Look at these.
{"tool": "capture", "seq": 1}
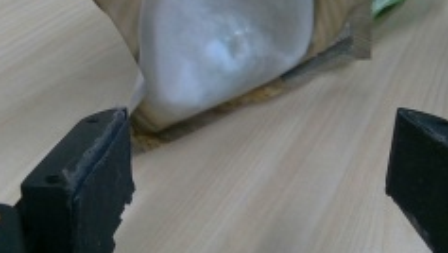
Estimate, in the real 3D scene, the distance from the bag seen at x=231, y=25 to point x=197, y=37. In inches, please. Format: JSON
{"estimate_in": 0.6}
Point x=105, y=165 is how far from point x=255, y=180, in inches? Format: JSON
{"estimate_in": 4.7}
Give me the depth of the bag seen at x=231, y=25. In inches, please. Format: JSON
{"estimate_in": 6.9}
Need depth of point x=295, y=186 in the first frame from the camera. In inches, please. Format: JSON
{"estimate_in": 7.6}
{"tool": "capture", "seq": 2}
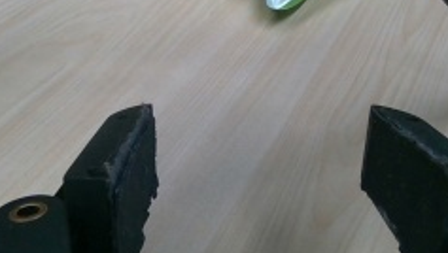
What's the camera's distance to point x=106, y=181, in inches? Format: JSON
{"estimate_in": 2.7}
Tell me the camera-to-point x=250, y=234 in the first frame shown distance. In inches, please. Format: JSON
{"estimate_in": 6.9}
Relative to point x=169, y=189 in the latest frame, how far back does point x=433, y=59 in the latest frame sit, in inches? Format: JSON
{"estimate_in": 2.7}
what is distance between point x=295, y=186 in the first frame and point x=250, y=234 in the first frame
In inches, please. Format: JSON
{"estimate_in": 1.3}
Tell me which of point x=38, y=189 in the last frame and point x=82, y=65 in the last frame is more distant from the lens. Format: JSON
{"estimate": "point x=82, y=65 in the last frame"}
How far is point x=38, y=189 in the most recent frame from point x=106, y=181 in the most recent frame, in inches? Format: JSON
{"estimate_in": 5.2}
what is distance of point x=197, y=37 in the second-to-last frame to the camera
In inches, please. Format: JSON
{"estimate_in": 6.7}
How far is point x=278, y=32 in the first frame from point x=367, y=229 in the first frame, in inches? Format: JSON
{"estimate_in": 3.8}
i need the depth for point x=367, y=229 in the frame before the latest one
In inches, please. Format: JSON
{"estimate_in": 7.1}
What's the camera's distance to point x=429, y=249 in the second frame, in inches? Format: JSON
{"estimate_in": 3.1}
